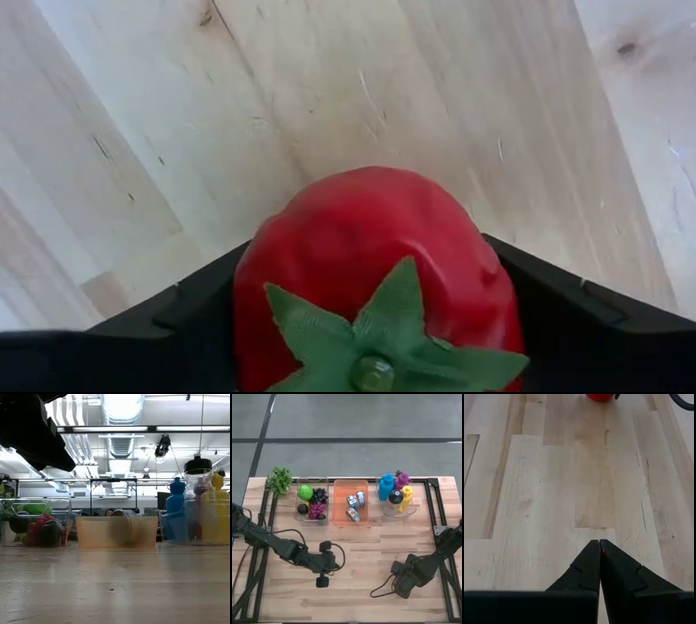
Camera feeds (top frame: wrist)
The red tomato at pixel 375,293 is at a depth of six centimetres.
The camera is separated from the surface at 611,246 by twelve centimetres.
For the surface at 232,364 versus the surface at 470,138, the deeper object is the surface at 470,138.
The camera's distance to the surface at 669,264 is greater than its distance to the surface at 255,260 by five centimetres.
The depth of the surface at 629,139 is eleven centimetres.
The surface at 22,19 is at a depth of ten centimetres.
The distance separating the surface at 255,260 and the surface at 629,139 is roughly eleven centimetres.
